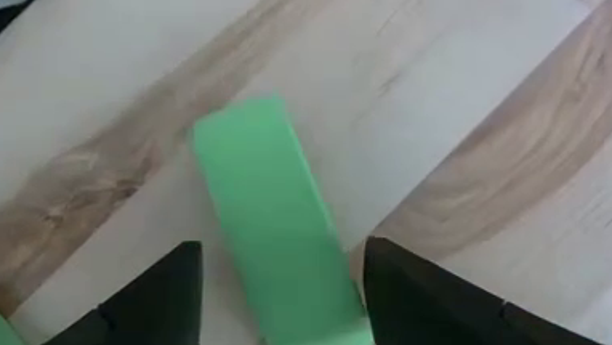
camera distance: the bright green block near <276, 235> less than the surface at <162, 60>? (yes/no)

Yes.

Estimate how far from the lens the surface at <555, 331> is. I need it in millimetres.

Looks like 72 millimetres.

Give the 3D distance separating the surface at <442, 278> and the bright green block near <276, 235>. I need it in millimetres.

Just about 31 millimetres.

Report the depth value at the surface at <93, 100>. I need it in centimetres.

Somewhere near 11.9 centimetres.

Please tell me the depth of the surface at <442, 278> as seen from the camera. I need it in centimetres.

That's 8.8 centimetres.

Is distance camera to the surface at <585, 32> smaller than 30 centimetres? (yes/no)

Yes.

